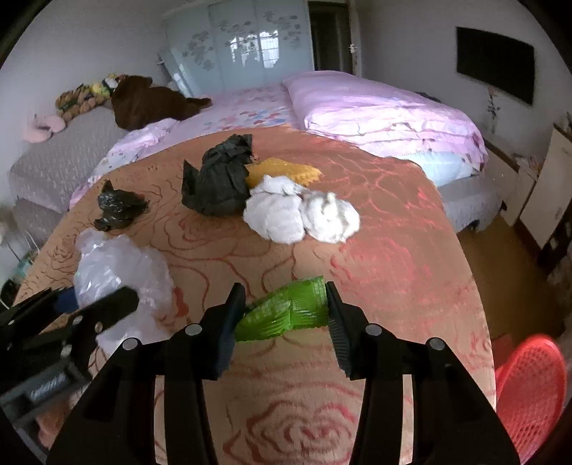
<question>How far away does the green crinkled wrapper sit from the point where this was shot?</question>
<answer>Its depth is about 9.7 centimeters.</answer>
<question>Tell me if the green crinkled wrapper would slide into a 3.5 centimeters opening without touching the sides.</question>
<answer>yep</answer>
